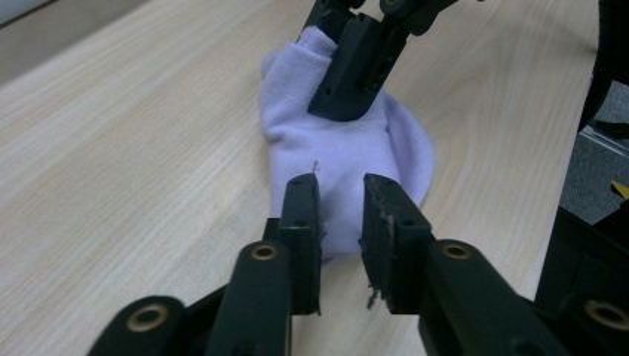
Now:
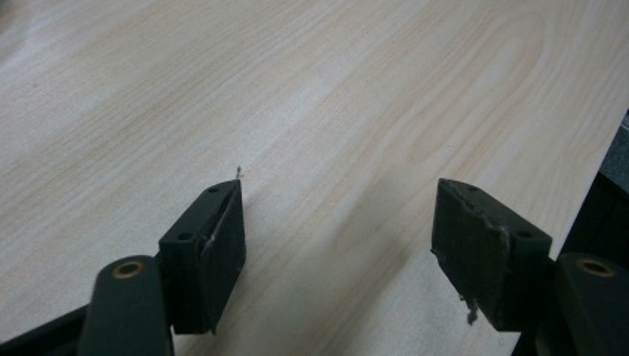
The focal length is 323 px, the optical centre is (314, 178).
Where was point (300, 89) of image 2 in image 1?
[209, 252]
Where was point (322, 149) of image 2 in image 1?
hidden
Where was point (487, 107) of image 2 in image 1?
hidden
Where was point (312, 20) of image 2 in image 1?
[222, 164]
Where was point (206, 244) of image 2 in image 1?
on the gripper
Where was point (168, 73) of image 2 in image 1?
[57, 259]
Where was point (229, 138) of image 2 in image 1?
hidden
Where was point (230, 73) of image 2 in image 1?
[130, 246]
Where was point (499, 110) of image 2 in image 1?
hidden
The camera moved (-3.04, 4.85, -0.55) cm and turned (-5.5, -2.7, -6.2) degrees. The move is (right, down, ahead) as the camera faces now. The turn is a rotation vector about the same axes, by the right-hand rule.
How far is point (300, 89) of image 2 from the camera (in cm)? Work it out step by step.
Match in image 1: (209, 252)
Lens distortion: small
Corrected for the turn = (209, 252) rotated by (5.5, 2.7, 6.2) degrees = (222, 209)
Shift in y = 209 - 89 = 120 px
Pixels from centre = 209 - 178 = 31 px
Depth = (focal length * move down - pixels from centre * move ahead) / shift = (323 * 4.85 - 31 * (-0.55)) / 120 = (1566.55 - (-17.05)) / 120 = 1583.6 / 120 = 13.2 cm
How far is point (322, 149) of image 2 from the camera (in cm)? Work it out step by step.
Match in image 1: hidden, so can't triangulate
Estimated depth: about 12.4 cm
